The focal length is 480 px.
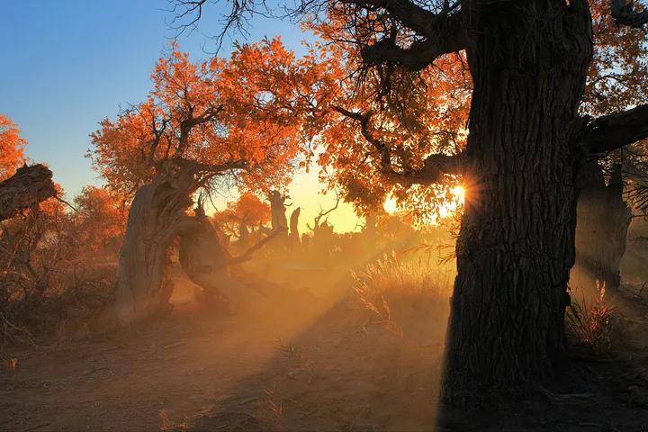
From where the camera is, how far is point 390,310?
31.7 ft

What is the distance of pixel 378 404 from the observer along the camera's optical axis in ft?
16.9

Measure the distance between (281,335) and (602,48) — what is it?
992 cm

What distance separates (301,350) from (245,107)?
4.46 m

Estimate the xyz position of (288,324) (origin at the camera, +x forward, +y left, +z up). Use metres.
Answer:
(10.52, 0.78, -2.38)

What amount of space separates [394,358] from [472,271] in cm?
234

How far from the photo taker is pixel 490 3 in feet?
15.5

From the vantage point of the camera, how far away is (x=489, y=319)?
495cm

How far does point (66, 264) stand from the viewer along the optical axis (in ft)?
34.3

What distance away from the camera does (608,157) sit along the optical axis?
9922 mm

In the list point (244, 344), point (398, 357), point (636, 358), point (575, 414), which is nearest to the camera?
point (575, 414)

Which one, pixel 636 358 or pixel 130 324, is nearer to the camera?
pixel 636 358

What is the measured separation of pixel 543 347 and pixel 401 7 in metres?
4.04

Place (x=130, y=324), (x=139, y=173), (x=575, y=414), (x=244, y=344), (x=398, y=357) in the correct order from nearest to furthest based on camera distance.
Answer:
(x=575, y=414), (x=398, y=357), (x=244, y=344), (x=130, y=324), (x=139, y=173)

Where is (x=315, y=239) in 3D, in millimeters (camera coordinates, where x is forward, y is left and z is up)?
(31688, 564, -1574)

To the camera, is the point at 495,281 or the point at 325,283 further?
the point at 325,283

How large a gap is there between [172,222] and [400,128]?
246 inches

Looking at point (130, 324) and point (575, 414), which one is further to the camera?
point (130, 324)

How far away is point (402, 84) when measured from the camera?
7.08m

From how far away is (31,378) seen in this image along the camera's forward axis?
23.0ft

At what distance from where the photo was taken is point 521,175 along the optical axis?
4.96 metres

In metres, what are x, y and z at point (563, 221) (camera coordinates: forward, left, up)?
(5.05, -2.52, -0.06)

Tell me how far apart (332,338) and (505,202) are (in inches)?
193
